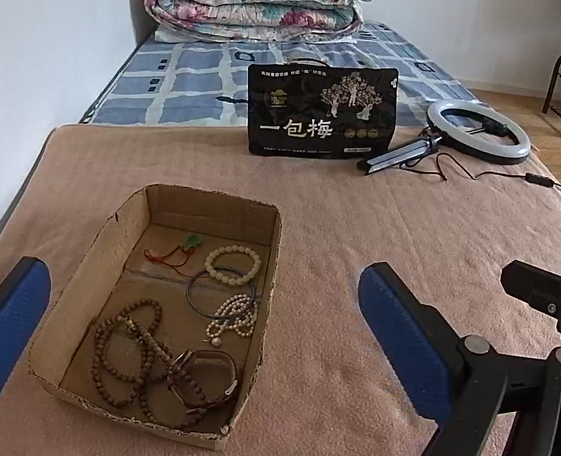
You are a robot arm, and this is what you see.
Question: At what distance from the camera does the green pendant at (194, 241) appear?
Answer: 431 mm

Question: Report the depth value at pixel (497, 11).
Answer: 1522 mm

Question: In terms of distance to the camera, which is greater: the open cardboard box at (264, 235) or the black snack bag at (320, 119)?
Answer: The black snack bag

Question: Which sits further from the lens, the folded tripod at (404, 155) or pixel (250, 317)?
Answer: The folded tripod at (404, 155)

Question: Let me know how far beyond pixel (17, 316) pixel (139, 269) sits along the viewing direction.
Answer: 306 mm

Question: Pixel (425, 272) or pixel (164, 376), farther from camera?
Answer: Pixel (425, 272)

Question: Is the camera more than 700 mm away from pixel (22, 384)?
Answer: No

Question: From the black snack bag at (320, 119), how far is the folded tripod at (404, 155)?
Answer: 160 mm

